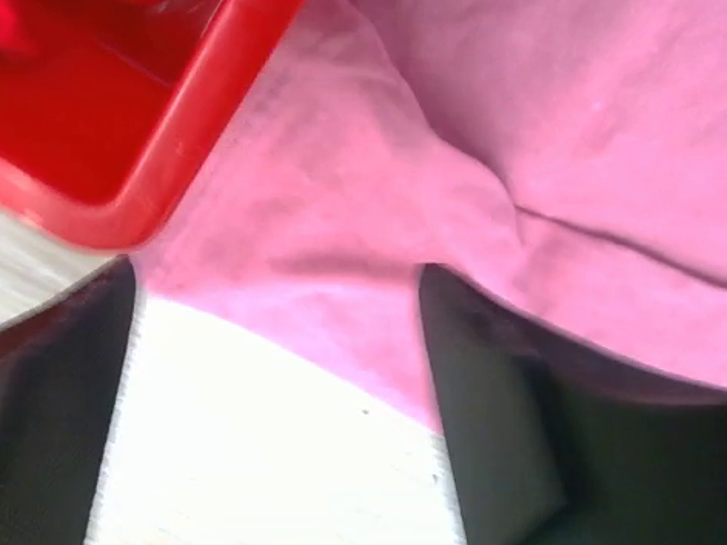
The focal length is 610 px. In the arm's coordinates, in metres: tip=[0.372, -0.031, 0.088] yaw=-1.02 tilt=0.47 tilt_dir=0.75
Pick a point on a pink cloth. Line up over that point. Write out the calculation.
Pink cloth: pixel (529, 88)
Spot straight below the gripper: (304, 167)
Error right in the picture ≈ 0.073 m
Error up in the picture ≈ 0.031 m
Picture right, in the arm's axes = (cos(yaw), sin(yaw)) = (cos(-1.02), sin(-1.02)) = (0.523, -0.852)
Picture up, in the arm's axes = (-sin(yaw), cos(yaw)) = (0.852, 0.523)
Move = error right · picture right + error up · picture up = 0.073 · (0.523, -0.852) + 0.031 · (0.852, 0.523) = (0.065, -0.046) m
Target = tip + move = (0.372, -0.031) + (0.065, -0.046) = (0.437, -0.077) m
Length of the move = √(0.065² + (-0.046)²) = 0.080 m
Lined up before moving (within 0.02 m)? 0.080 ≥ 0.02, so no
